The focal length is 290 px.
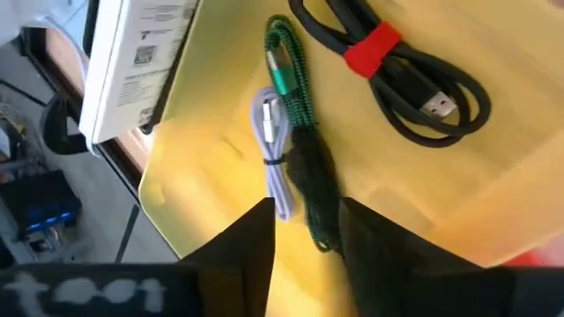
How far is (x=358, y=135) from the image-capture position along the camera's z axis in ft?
0.632

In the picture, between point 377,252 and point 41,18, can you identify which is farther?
point 41,18

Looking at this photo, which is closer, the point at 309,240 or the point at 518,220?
the point at 518,220

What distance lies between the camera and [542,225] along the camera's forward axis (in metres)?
0.150

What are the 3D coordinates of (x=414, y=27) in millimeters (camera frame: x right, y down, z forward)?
(73, -75, 158)

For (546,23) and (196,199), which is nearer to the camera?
(546,23)

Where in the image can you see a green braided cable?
(284, 62)

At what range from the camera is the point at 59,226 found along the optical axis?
316.0 cm

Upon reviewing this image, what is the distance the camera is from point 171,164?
9.78 inches

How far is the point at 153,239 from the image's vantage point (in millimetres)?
2256

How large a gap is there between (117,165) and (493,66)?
391 mm

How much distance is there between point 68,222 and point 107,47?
12.859ft

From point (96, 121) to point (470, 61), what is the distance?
224 millimetres

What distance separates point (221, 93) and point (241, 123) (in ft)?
0.105

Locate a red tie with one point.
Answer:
[374, 50]

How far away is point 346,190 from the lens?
20.9 cm

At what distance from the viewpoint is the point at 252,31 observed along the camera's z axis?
200 millimetres

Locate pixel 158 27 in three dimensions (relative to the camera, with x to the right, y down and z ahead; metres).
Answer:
(-0.071, -0.075, 0.159)

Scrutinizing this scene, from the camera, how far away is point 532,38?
5.23 inches

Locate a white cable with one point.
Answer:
(269, 124)
